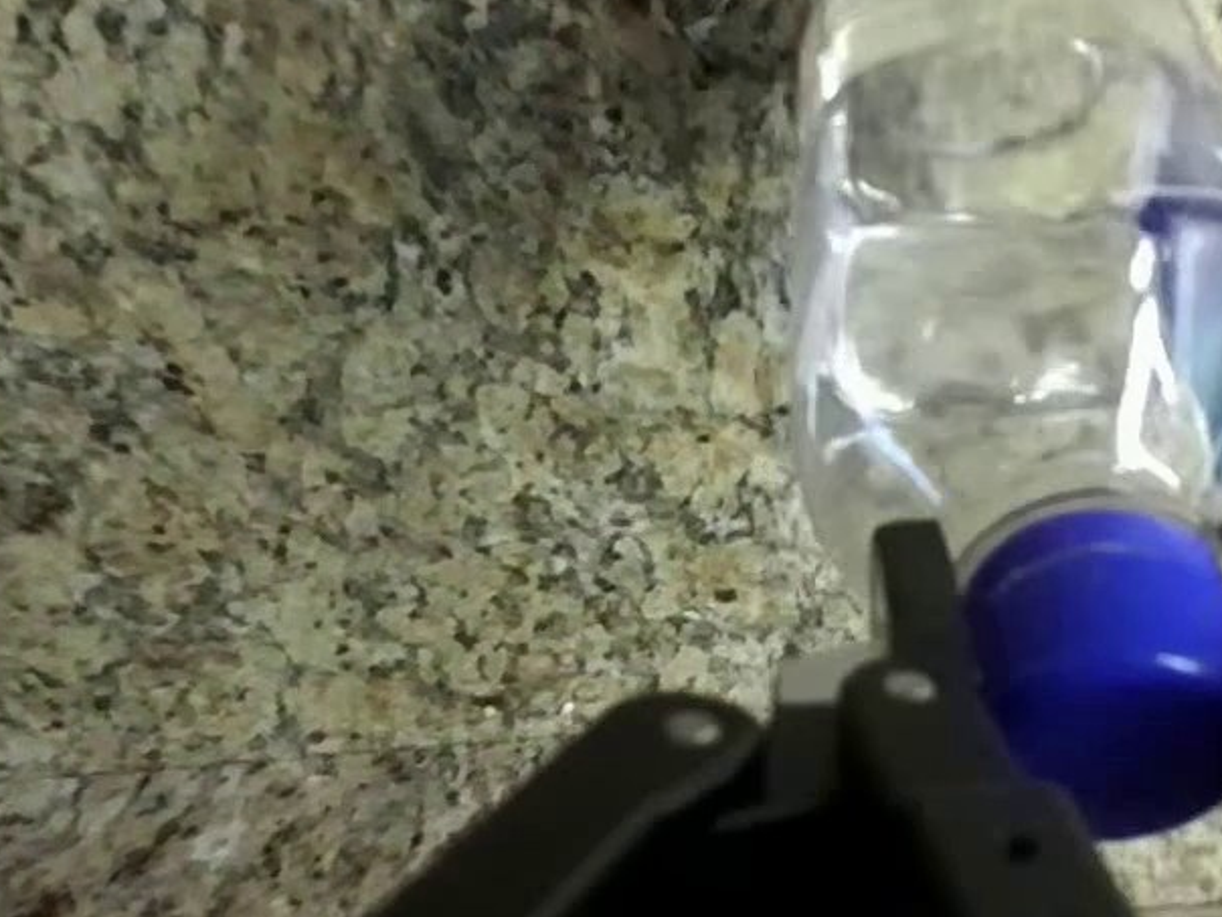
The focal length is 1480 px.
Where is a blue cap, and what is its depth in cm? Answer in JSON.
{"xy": [1107, 626], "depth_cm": 13.9}
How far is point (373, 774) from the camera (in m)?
0.455
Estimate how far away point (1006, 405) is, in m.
0.167
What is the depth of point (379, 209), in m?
0.342
